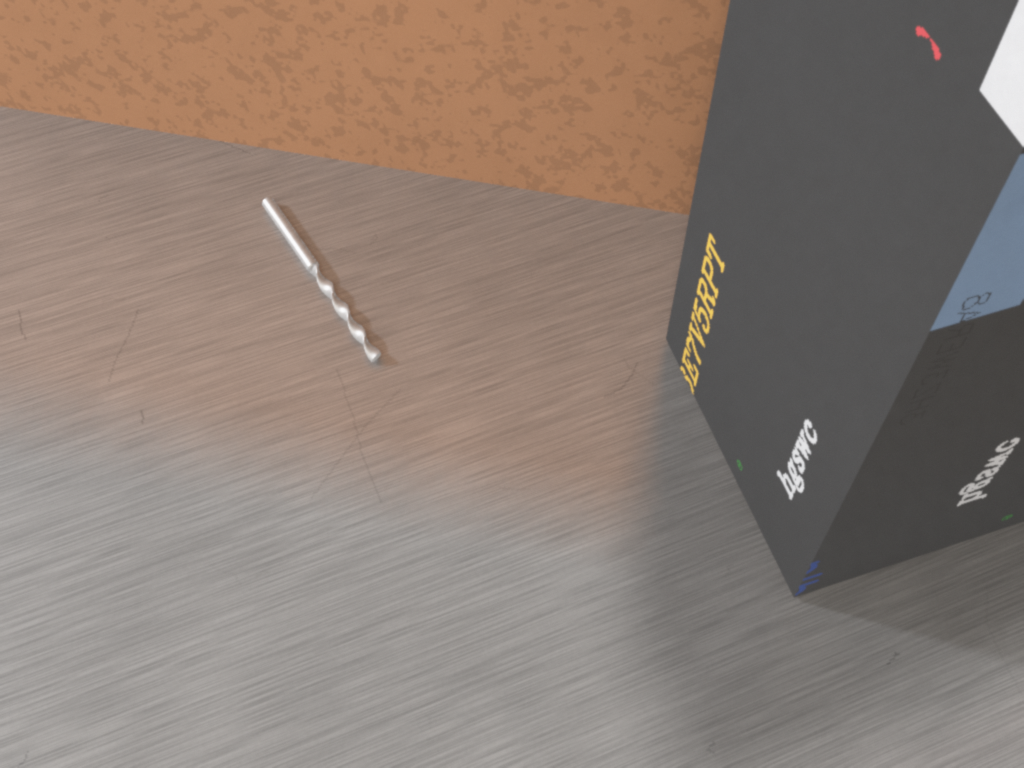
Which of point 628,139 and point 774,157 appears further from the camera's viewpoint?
point 628,139

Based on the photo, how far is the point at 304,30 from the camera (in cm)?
26.4

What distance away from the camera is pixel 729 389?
0.778 feet

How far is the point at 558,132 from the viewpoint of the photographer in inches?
10.80

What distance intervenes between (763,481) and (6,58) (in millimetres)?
208

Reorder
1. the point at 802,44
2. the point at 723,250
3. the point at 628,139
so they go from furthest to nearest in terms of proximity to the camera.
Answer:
the point at 628,139 → the point at 723,250 → the point at 802,44

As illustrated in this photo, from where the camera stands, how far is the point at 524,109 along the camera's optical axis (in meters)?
0.27

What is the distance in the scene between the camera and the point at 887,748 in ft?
0.72

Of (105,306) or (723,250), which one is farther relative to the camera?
(105,306)

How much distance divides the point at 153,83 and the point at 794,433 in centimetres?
17.7

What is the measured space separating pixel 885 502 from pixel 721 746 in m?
0.06

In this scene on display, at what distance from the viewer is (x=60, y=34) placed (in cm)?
28.1

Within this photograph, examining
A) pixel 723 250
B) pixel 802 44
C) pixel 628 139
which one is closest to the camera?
pixel 802 44

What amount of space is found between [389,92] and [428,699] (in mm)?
137

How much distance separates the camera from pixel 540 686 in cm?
22.6

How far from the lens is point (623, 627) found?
0.23m

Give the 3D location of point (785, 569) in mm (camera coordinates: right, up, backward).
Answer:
(54, -36, -235)

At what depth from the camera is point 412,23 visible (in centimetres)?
25.6

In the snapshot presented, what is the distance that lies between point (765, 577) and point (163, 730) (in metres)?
0.12

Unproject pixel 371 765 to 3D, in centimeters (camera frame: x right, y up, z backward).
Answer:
(-2.6, -7.0, -21.8)

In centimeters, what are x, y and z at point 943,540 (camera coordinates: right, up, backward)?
(8.5, -3.1, -23.6)

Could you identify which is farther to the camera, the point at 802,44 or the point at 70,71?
the point at 70,71

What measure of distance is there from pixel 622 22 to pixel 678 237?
2.31 inches
